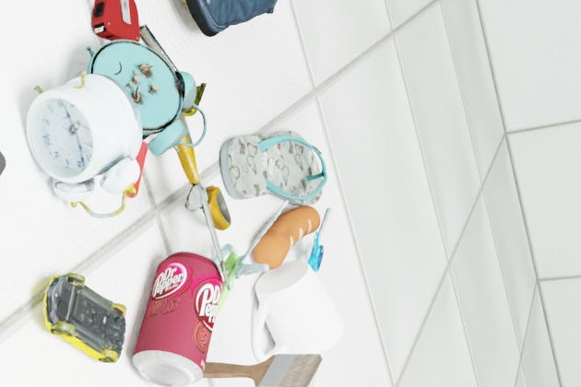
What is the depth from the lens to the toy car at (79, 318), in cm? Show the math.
Edge pixels: (45, 290), (125, 340)
Physical span across the line of sight ~ 7.5 cm
Span in pixels = sqrt((125 - 45)**2 + (340 - 290)**2) = 94 px
Focal length ~ 850 px
Depth = focal length * physical span / span in pixels = 850 * 7.5 / 94 = 67.8 cm
